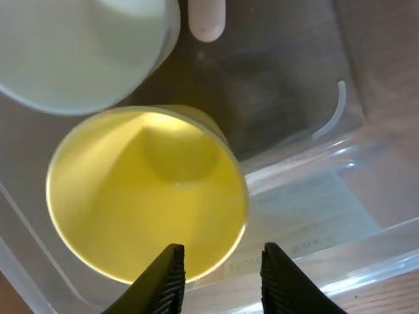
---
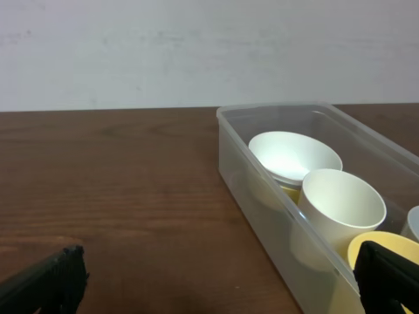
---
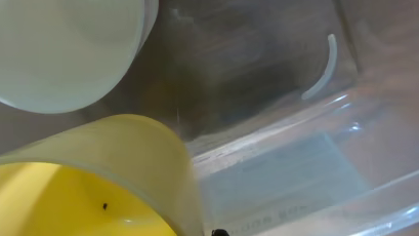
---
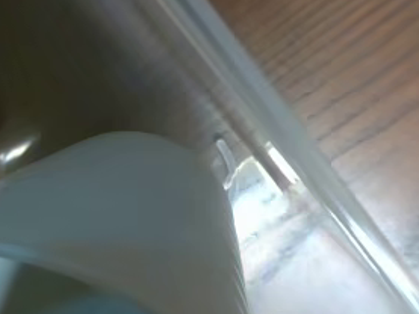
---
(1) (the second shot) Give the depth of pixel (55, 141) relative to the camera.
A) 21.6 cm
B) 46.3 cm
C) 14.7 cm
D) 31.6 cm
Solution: B
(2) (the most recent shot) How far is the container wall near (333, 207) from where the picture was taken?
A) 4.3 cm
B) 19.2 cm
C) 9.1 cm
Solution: B
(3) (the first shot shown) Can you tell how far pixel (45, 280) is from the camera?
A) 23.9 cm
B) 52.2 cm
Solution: A
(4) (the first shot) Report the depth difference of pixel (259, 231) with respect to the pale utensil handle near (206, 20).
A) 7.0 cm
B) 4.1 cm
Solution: B
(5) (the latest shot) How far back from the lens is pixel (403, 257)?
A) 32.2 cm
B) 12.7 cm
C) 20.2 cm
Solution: C
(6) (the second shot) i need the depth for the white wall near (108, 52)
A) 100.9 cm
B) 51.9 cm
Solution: B
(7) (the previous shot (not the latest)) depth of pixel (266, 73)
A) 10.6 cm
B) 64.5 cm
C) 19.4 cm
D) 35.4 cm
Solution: C
